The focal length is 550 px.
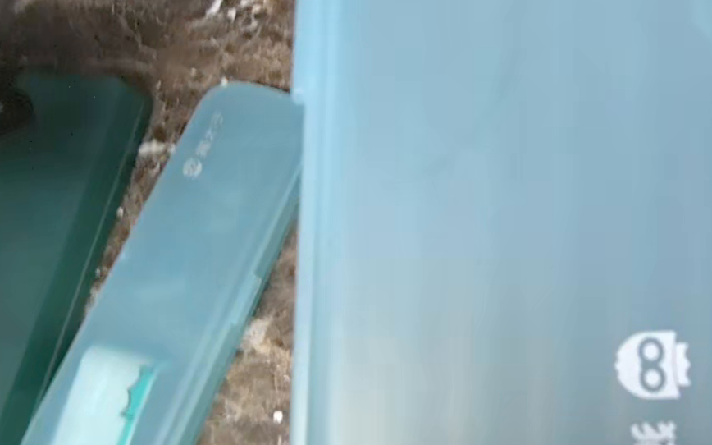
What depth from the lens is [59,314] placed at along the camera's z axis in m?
0.343

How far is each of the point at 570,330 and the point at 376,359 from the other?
0.029 metres

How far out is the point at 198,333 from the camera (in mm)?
311

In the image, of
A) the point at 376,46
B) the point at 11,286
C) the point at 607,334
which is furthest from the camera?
the point at 11,286

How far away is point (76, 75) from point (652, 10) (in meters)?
0.362

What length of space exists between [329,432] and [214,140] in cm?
27.5

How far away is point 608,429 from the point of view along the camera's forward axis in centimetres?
7.2

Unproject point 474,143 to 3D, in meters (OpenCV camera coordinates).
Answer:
(0.019, -0.012, 0.086)

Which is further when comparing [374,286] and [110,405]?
[110,405]

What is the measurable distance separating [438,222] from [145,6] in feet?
1.264

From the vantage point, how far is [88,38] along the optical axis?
42.3cm

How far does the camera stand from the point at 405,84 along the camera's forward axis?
9.2 cm

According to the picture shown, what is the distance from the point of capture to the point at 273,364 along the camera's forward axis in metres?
0.313

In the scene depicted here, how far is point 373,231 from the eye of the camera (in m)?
0.089

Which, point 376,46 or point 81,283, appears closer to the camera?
point 376,46

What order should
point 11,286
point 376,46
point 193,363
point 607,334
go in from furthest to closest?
point 11,286, point 193,363, point 376,46, point 607,334

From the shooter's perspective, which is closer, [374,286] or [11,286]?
[374,286]

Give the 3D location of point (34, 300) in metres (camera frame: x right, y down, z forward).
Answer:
(-0.152, 0.036, 0.338)

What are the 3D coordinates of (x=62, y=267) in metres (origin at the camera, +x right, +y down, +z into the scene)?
(-0.143, 0.021, 0.344)

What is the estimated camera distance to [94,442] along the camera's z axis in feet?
1.016

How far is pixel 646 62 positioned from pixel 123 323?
0.300 metres

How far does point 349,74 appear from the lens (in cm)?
9.5

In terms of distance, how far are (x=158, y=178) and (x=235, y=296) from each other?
81 millimetres
